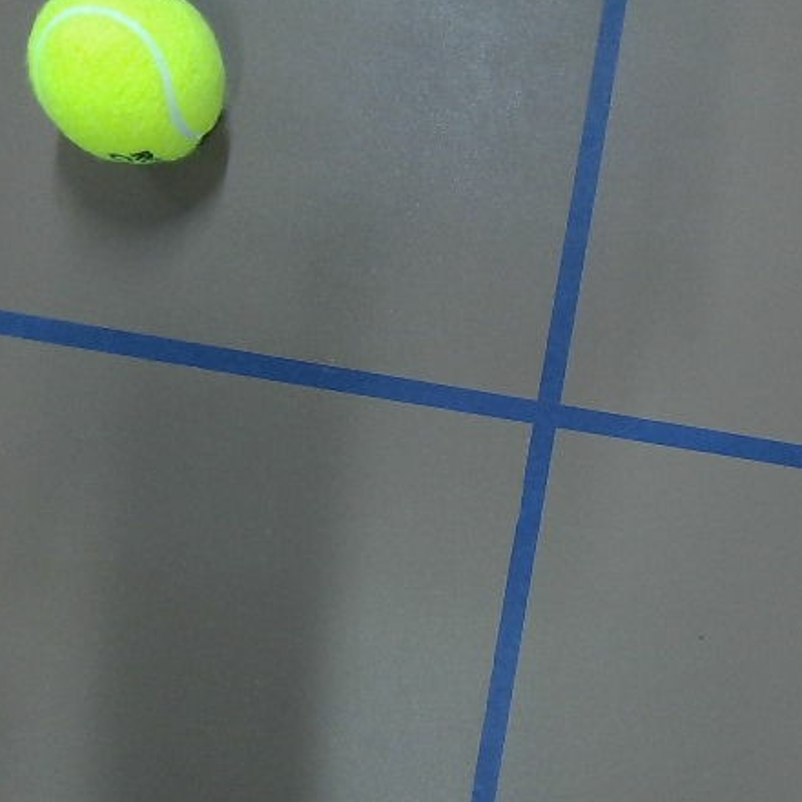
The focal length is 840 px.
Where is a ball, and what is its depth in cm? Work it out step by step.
Location: (126, 75)
Edge pixels: (28, 69), (223, 69)
Apparent span = 223 - 28 = 195 px
Real span ≈ 6.7 cm
Distance = focal length × real span / apparent span = 840 × 6.7 / 195 = 28.9 cm
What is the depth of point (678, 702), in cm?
36.4
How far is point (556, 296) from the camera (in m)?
0.364
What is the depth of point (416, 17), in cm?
36.2
